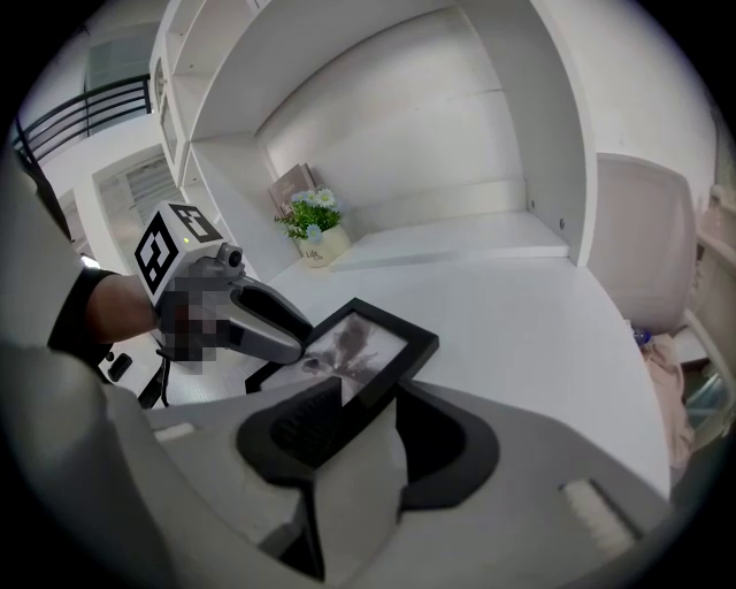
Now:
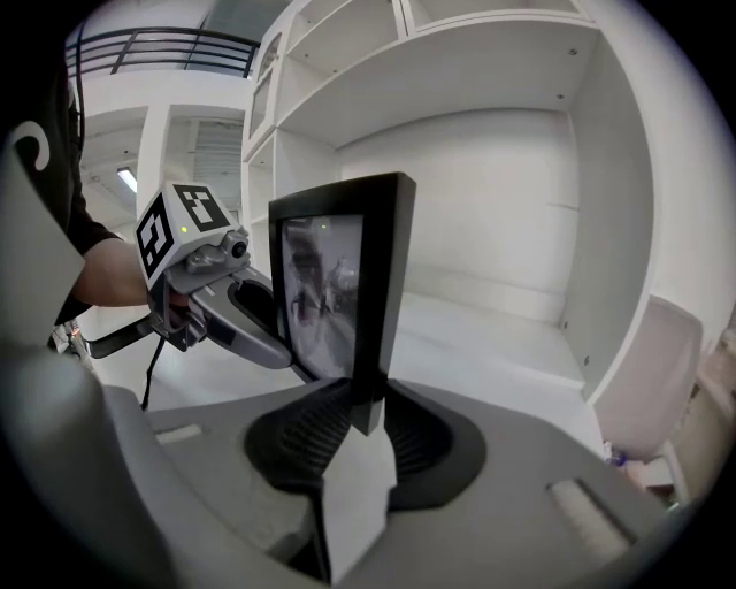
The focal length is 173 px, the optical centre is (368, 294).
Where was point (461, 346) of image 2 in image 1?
[426, 255]
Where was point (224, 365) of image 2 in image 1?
[224, 361]
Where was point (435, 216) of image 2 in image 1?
[367, 150]
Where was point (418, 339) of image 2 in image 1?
[384, 267]
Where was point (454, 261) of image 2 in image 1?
[403, 185]
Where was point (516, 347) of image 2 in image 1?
[486, 237]
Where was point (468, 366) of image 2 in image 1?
[437, 270]
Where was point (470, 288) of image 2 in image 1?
[429, 204]
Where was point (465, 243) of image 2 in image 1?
[405, 163]
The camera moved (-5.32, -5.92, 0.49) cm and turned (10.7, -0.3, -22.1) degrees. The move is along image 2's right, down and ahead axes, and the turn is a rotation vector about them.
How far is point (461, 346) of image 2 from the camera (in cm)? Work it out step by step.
Same point in image 1: (426, 255)
Lens distortion: too large to triangulate
Estimated depth ≈ 25.4 cm
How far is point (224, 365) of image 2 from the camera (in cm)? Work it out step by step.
Same point in image 1: (224, 361)
Lens distortion: too large to triangulate
Estimated depth ≈ 22.5 cm
